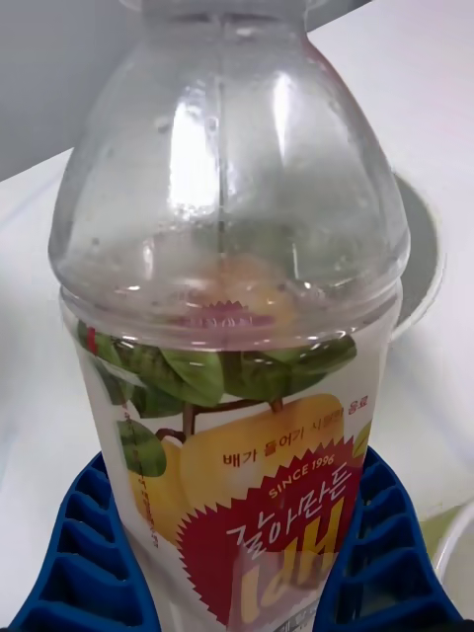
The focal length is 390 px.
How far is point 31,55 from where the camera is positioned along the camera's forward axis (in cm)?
70.0

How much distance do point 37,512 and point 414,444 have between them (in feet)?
1.422

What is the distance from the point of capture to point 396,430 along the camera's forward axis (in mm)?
434

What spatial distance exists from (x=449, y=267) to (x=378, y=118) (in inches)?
12.56

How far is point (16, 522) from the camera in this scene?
43.9 cm

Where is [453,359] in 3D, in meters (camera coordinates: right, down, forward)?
(0.262, 0.049, 0.457)

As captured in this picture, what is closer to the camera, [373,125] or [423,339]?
[423,339]

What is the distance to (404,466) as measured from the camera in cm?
41.5

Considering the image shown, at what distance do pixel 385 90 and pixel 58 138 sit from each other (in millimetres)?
661

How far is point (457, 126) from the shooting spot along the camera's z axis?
62.4cm

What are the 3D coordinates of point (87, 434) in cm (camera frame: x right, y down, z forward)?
(-18.1, 14.4, 48.1)

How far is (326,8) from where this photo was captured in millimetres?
893

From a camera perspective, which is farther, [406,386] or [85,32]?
[85,32]

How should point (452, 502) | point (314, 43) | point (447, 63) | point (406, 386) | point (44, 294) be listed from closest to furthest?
point (452, 502) → point (406, 386) → point (44, 294) → point (447, 63) → point (314, 43)

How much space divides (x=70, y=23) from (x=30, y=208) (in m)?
0.349

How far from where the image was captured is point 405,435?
0.429 m

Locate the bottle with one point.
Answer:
[231, 327]

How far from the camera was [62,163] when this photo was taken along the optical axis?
2.452 feet
